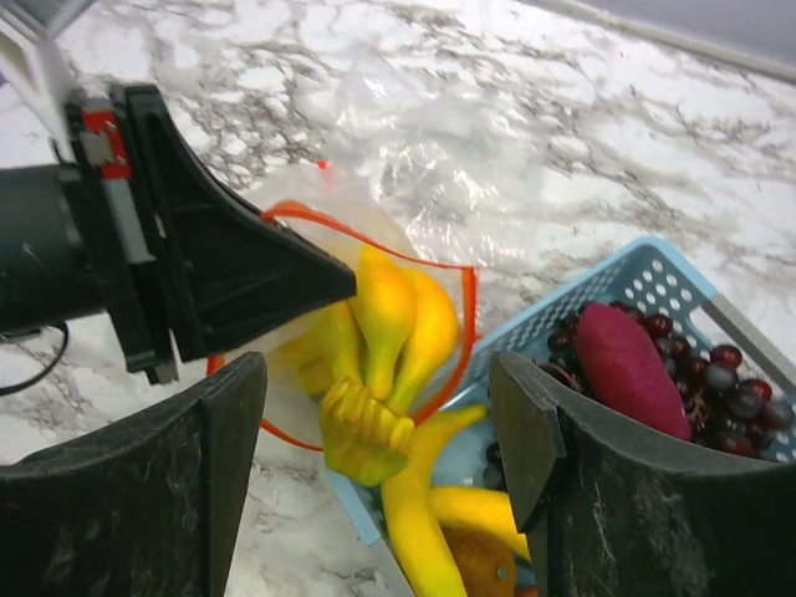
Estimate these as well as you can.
The light blue basket at (648, 276) is positioned to the gripper's right.
Projected onto the approach axis, the distance from the fingertips to the light blue basket at (648, 276) comes to 17 cm.
